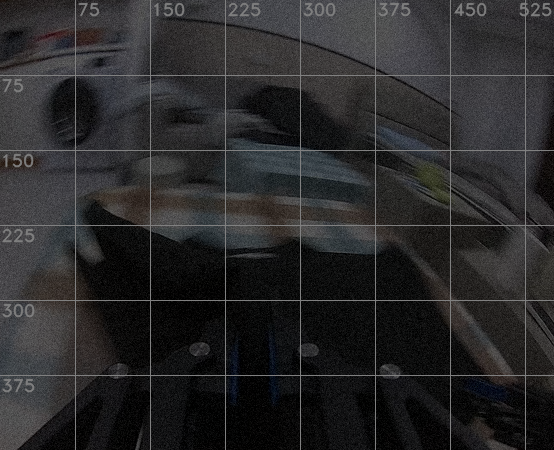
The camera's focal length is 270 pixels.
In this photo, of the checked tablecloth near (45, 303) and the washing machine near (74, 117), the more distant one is the washing machine.
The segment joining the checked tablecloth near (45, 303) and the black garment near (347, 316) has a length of 1.3 feet.
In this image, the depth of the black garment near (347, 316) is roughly 1.1 feet.
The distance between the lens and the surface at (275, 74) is 8.7 feet.
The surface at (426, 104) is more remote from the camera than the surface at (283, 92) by 4.1 feet.
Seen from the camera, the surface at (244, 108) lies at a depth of 6.2 feet.
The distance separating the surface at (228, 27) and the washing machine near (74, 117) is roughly 5.8 feet.
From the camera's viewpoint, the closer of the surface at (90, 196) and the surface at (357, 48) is the surface at (90, 196).
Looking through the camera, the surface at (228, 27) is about 7.2 feet away.
